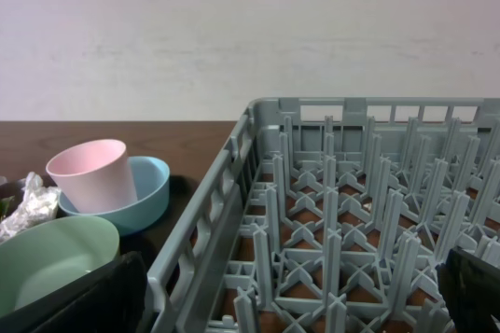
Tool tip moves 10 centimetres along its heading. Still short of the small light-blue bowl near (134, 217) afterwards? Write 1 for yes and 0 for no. 1
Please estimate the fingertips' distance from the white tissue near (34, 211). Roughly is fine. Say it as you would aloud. Thirty-nine centimetres.
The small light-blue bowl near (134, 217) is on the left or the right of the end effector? Left.
